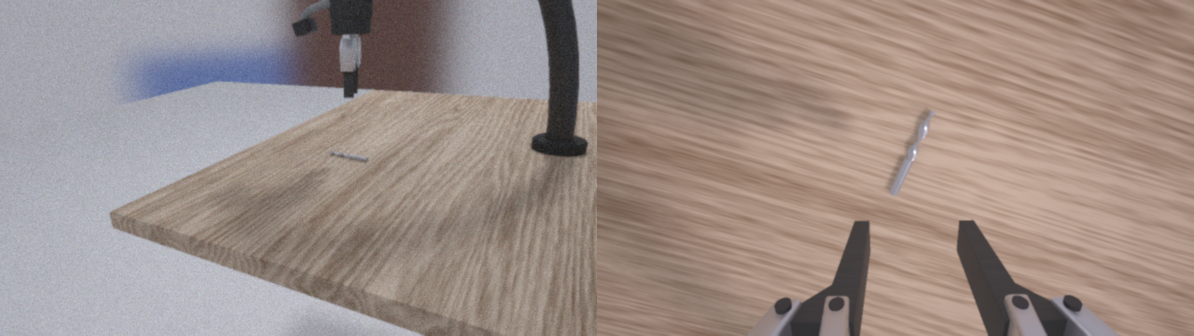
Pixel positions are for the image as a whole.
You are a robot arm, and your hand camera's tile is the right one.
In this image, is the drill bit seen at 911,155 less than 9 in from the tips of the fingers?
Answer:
yes
